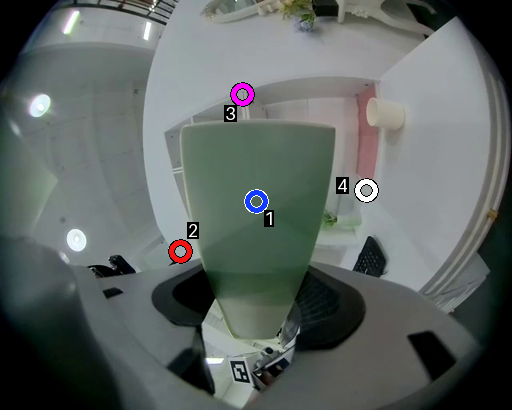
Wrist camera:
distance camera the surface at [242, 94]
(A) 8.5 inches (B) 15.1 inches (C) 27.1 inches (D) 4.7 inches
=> B
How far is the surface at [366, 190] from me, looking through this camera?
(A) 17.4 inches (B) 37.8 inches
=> A
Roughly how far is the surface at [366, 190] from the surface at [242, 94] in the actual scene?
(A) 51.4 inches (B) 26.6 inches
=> B
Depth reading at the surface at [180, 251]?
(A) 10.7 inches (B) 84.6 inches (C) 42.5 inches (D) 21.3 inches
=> B
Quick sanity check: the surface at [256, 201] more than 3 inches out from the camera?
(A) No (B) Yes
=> A
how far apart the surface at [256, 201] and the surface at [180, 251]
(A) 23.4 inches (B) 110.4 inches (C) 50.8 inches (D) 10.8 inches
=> B
